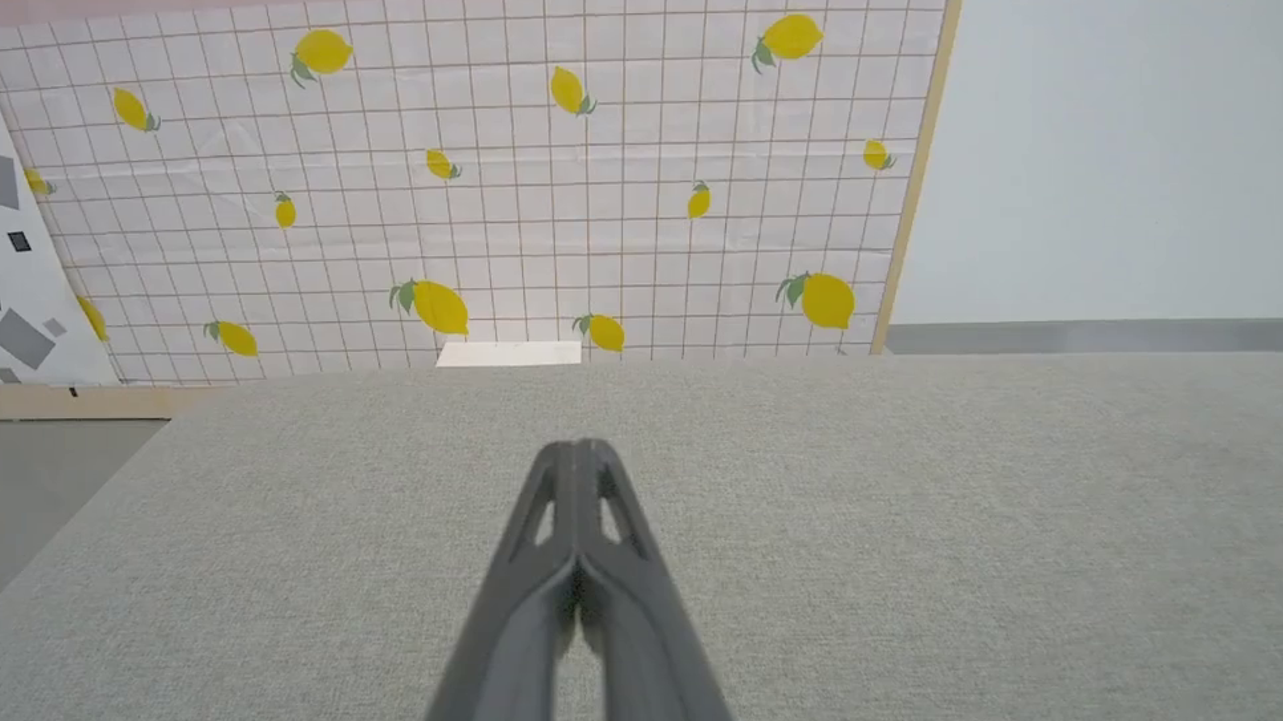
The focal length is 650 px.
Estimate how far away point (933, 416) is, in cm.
40.0
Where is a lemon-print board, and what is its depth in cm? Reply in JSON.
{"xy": [367, 163], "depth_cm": 87.4}
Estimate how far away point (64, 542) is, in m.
0.37
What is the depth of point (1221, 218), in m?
1.05
